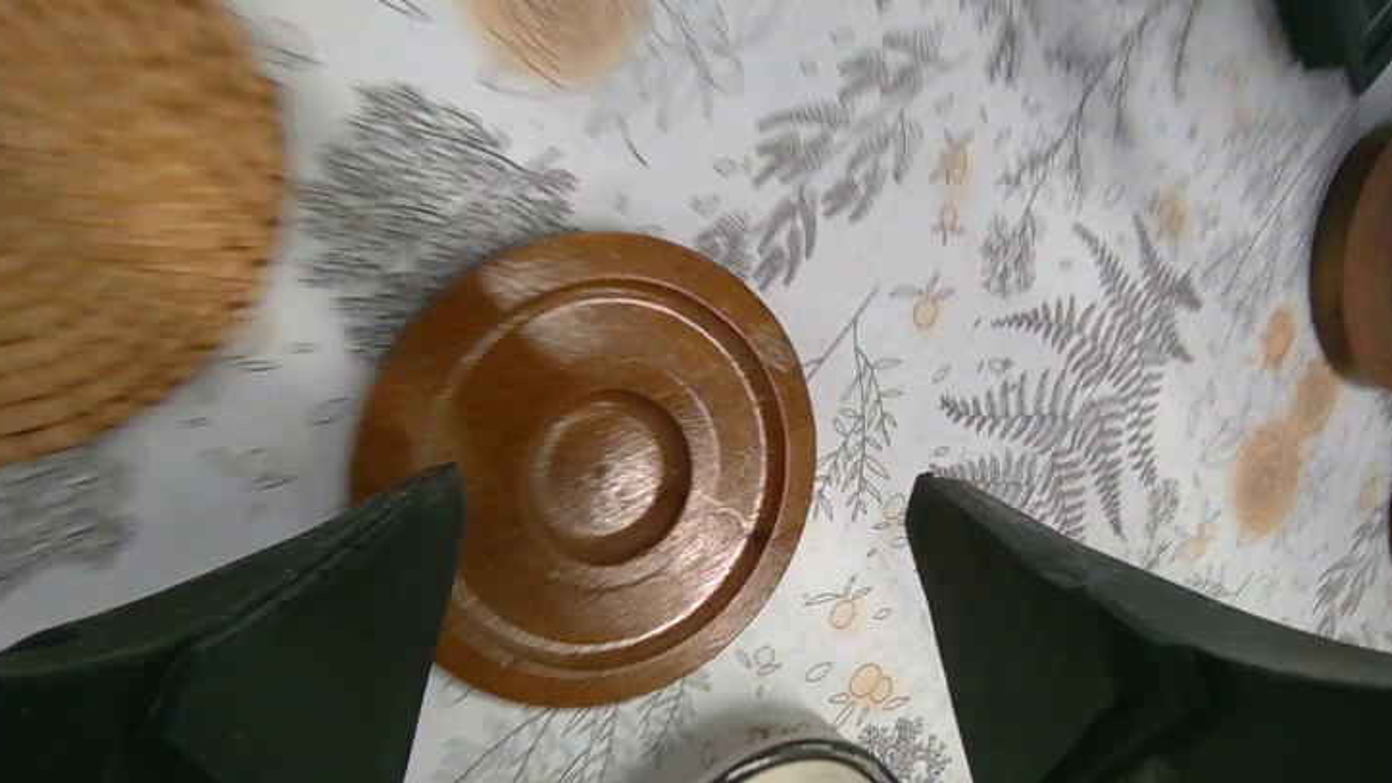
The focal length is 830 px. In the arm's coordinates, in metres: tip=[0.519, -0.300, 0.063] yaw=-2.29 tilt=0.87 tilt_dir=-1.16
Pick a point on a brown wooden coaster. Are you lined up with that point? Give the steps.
Brown wooden coaster: pixel (593, 376)
Spot straight below the gripper: (599, 454)
Error right in the picture ≈ -0.002 m
Error up in the picture ≈ 0.019 m
Picture right, in the arm's axes = (cos(yaw), sin(yaw)) = (cos(-2.29), sin(-2.29)) = (-0.659, -0.752)
Picture up, in the arm's axes = (-sin(yaw), cos(yaw)) = (0.752, -0.659)
Move = error right × picture right + error up × picture up = -0.002 × (-0.659, -0.752) + 0.019 × (0.752, -0.659) = (0.016, -0.011) m
Goal = tip + move = (0.519, -0.300) + (0.016, -0.011) = (0.535, -0.311) m
Length of the move = √(0.016² + (-0.011)²) = 0.019 m
Lined up (within 0.02 m)? 0.019 < 0.02, so yes
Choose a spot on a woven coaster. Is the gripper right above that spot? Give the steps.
Woven coaster: pixel (83, 158)
Spot straight below the gripper: (599, 454)
Error right in the picture ≈ -0.095 m
Error up in the picture ≈ 0.059 m
Picture right, in the arm's axes = (cos(yaw), sin(yaw)) = (cos(-2.29), sin(-2.29)) = (-0.659, -0.752)
Picture up, in the arm's axes = (-sin(yaw), cos(yaw)) = (0.752, -0.659)
Move = error right × picture right + error up × picture up = -0.095 × (-0.659, -0.752) + 0.059 × (0.752, -0.659) = (0.107, 0.033) m
Goal = tip + move = (0.519, -0.300) + (0.107, 0.033) = (0.626, -0.267) m
Length of the move = √(0.107² + 0.033²) = 0.112 m
Lined up (within 0.02 m)? 0.112 ≥ 0.02, so no
